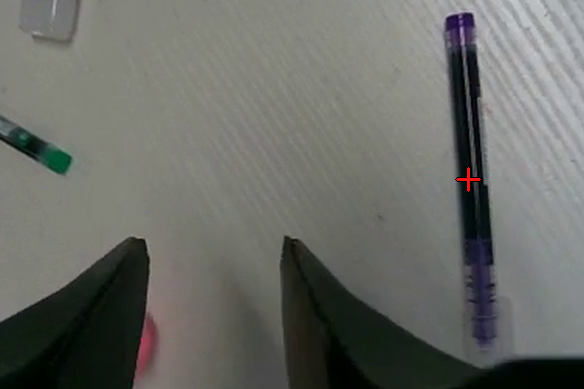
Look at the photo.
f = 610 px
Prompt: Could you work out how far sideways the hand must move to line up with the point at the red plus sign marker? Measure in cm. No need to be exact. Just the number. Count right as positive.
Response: 8

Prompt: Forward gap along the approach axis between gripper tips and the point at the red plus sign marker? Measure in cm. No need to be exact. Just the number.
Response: 5

